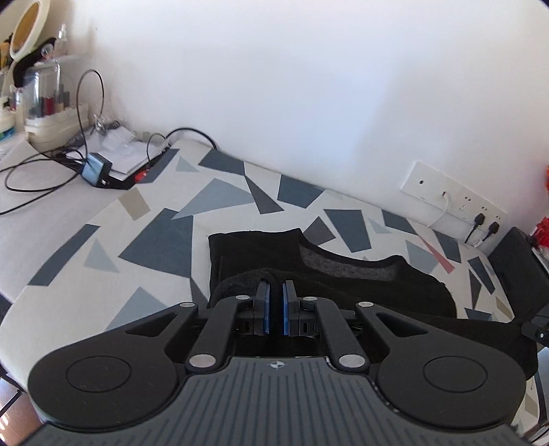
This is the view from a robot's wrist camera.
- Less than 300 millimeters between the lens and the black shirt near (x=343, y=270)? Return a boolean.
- false
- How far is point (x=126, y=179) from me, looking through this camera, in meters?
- Looks like 0.461 meters.
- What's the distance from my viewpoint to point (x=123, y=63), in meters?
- 0.470 meters from the camera.
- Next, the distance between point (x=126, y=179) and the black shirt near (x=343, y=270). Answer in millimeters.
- Around 454 millimeters.
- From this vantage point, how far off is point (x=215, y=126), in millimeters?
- Close to 564 millimeters.
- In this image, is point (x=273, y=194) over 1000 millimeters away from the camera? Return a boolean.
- false
